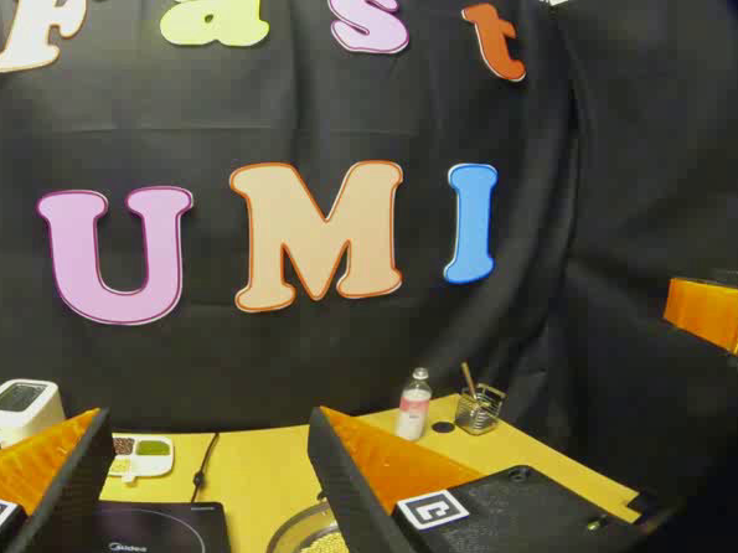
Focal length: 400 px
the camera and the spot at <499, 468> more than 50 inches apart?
no
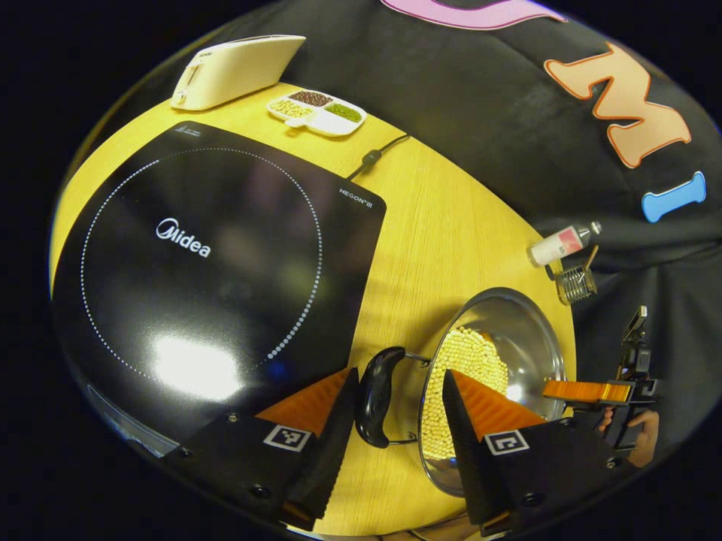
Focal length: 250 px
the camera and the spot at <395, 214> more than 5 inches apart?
yes
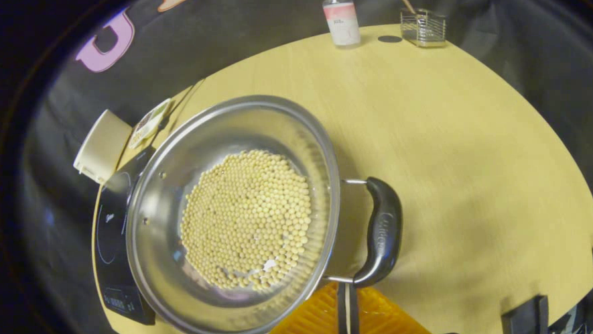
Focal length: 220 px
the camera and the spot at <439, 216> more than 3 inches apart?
yes
